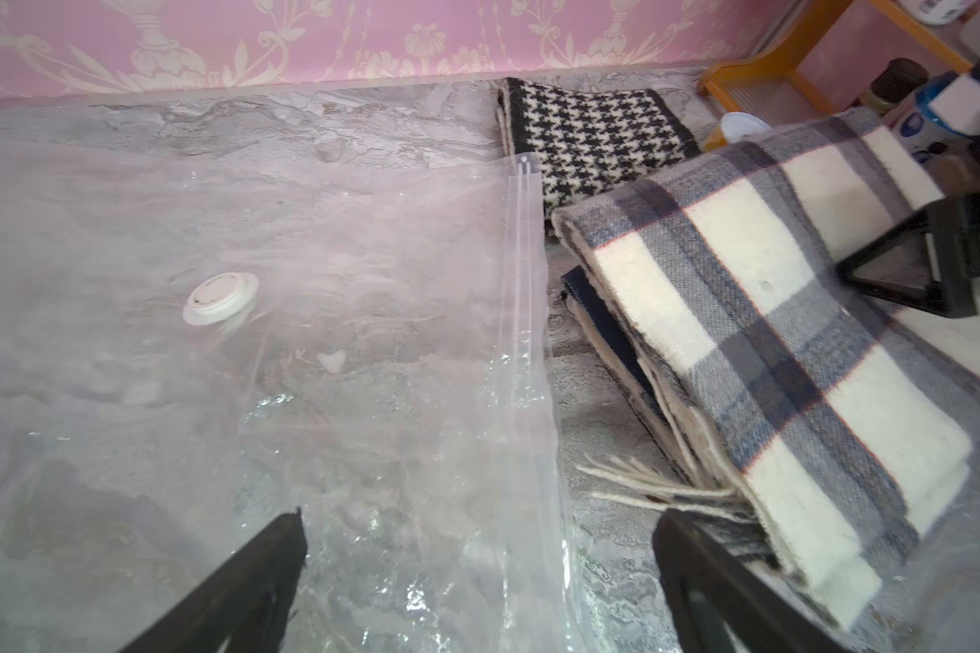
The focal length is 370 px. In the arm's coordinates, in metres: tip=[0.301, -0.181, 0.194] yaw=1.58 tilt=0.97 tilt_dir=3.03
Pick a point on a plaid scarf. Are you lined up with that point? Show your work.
Plaid scarf: at (782, 340)
Spot straight below the gripper: (435, 527)
Gap right in the image ≈ 0.210 m
Gap up in the image ≈ 0.100 m
Image right, in the arm's axes = (cos(yaw), sin(yaw)) = (cos(1.58), sin(1.58)) = (-0.009, 1.000)
Image up, in the arm's axes = (-sin(yaw), cos(yaw)) = (-1.000, -0.009)
Move = gap right · image right + gap up · image up = 0.210 · (-0.009, 1.000) + 0.100 · (-1.000, -0.009) = (-0.102, 0.209) m
Goal = tip + move = (0.301, -0.181) + (-0.102, 0.209) = (0.199, 0.028) m
Length of the move = √((-0.102)² + 0.209²) = 0.233 m
Lined up (within 0.02 m)? 0.233 ≥ 0.02, so no
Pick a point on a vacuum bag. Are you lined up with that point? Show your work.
Vacuum bag: at (301, 367)
Spot straight below the gripper: (435, 527)
Gap right in the image ≈ -0.111 m
Gap up in the image ≈ 0.103 m
Image right, in the arm's axes = (cos(yaw), sin(yaw)) = (cos(1.58), sin(1.58)) = (-0.009, 1.000)
Image up, in the arm's axes = (-sin(yaw), cos(yaw)) = (-1.000, -0.009)
Move = gap right · image right + gap up · image up = -0.111 · (-0.009, 1.000) + 0.103 · (-1.000, -0.009) = (-0.102, -0.112) m
Goal = tip + move = (0.301, -0.181) + (-0.102, -0.112) = (0.199, -0.293) m
Length of the move = √((-0.102)² + (-0.112)²) = 0.151 m
Lined up (within 0.02 m)? 0.151 ≥ 0.02, so no
